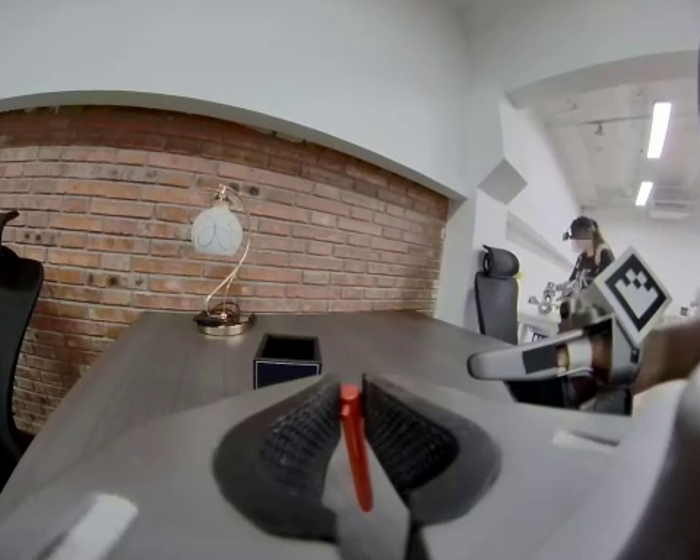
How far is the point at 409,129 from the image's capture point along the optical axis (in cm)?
84.3

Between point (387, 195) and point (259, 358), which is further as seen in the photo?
point (387, 195)

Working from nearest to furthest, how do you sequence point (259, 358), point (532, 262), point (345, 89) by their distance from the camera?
point (259, 358) → point (345, 89) → point (532, 262)

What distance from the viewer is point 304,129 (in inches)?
25.16

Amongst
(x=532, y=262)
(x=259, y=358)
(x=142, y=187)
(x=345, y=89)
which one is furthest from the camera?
(x=532, y=262)

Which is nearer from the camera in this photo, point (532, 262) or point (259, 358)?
point (259, 358)

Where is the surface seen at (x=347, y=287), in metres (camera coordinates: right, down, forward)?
(-0.012, 0.032, 0.952)

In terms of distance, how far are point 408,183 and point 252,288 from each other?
0.89m

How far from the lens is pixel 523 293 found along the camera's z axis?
2.19 meters

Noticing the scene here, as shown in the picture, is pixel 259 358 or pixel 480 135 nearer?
pixel 259 358

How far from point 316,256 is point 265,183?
0.34 metres

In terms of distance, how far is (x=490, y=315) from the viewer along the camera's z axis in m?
0.98

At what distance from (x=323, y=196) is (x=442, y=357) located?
0.71 meters

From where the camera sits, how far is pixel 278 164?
2.371ft

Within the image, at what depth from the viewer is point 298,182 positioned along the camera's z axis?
77.3 cm

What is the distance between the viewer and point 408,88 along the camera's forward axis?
812mm

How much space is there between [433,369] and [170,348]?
63.4 cm

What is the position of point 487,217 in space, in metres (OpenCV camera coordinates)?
(0.804, -0.360, 1.142)

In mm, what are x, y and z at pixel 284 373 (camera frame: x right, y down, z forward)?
(-83, 120, 263)

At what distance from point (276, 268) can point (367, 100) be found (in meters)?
0.75

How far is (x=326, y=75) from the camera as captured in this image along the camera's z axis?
2.028 feet

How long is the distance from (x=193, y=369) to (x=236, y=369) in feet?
0.28

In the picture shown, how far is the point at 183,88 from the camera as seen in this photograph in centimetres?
40.9
